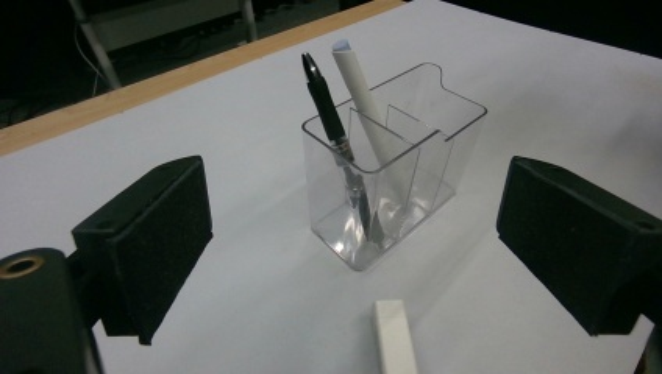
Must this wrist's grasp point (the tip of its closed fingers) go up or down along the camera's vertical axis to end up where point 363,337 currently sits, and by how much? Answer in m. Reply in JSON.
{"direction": "down", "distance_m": 0.090}

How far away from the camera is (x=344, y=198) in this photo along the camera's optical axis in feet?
0.675

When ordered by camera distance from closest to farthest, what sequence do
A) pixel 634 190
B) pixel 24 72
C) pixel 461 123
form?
pixel 461 123 < pixel 634 190 < pixel 24 72

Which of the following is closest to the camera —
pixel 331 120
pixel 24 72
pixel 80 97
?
pixel 331 120

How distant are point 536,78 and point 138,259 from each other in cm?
51.1

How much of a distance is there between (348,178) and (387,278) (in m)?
0.096

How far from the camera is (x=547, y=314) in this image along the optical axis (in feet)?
0.738

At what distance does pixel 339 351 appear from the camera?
0.688ft

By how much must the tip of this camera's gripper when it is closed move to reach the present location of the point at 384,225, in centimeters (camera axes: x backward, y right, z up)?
(-11.1, 2.6, -1.9)

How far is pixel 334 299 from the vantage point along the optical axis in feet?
0.768

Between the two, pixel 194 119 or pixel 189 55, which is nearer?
pixel 194 119

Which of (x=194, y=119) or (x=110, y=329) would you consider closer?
(x=110, y=329)

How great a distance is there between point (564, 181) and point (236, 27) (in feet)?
7.760

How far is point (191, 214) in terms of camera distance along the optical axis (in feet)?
0.271

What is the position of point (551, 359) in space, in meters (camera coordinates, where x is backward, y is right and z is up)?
(-0.206, 0.136, -0.106)

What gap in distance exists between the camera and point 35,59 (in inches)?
55.17

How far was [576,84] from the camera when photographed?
0.426 meters

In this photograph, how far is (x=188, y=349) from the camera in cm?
21.1

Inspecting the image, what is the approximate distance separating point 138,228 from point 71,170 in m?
0.345

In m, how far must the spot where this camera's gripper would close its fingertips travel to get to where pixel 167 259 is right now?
0.061

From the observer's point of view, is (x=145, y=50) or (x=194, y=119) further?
(x=145, y=50)

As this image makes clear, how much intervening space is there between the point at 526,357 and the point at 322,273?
5.51 inches

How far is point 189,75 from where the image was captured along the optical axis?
49.5cm

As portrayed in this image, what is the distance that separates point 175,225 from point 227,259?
19.2 cm

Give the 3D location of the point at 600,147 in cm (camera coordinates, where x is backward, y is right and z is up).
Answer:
(-34.4, 27.8, 4.0)

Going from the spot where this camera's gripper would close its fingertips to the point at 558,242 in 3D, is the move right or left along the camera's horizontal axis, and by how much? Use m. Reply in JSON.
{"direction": "right", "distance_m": 0.036}

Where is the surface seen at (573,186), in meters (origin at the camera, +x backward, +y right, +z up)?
(-0.066, 0.048, 0.000)
